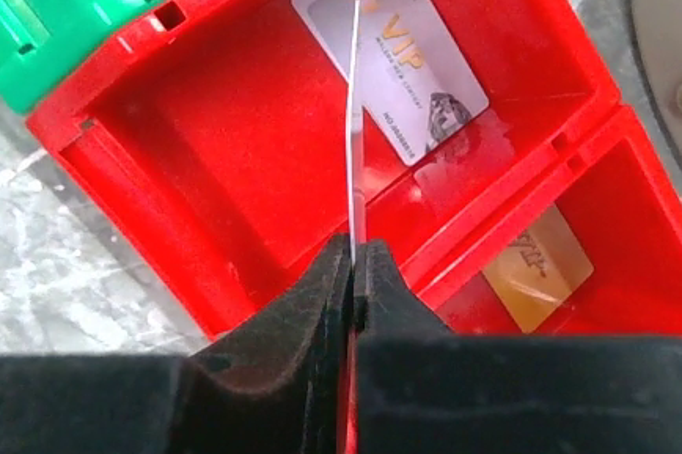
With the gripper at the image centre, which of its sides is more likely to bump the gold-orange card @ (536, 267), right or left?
right
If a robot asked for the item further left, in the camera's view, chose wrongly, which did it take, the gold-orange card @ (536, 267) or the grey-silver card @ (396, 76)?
the gold-orange card
